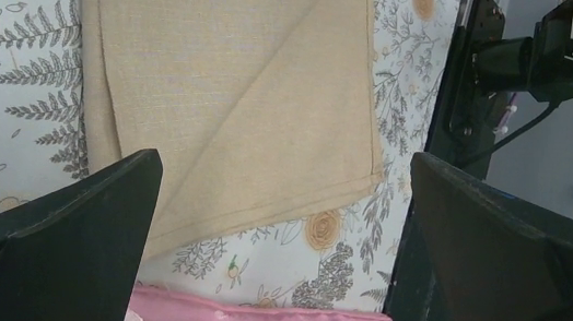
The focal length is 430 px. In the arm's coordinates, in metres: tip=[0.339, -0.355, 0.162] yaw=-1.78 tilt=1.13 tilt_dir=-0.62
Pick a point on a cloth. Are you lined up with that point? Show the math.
Cloth: pixel (220, 12)
Spot straight below the gripper: (137, 155)
Offset right in the image ≈ 0.051 m
Offset up in the image ≈ 0.098 m
Image right, in the arm's axes = (cos(yaw), sin(yaw)) = (cos(-1.78), sin(-1.78)) = (-0.208, -0.978)
Image up, in the arm's axes = (-sin(yaw), cos(yaw)) = (0.978, -0.208)
Move = offset right × image right + offset up × image up = 0.051 × (-0.208, -0.978) + 0.098 × (0.978, -0.208) = (0.085, -0.070) m
New position = tip + move = (0.339, -0.355) + (0.085, -0.070) = (0.424, -0.425) m
Distance to move = √(0.085² + (-0.070)²) = 0.110 m
Lined up (within 0.02 m)? 0.110 ≥ 0.02, so no
